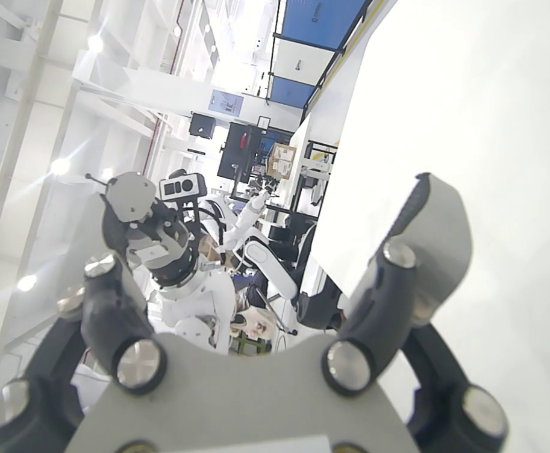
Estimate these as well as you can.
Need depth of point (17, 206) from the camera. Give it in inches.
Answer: 142.2 inches
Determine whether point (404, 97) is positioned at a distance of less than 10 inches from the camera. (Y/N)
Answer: N
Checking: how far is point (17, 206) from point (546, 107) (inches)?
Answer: 204.8 inches
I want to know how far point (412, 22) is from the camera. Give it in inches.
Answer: 16.0 inches
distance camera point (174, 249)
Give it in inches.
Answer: 12.2 inches
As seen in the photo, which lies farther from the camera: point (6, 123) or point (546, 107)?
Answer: Point (6, 123)
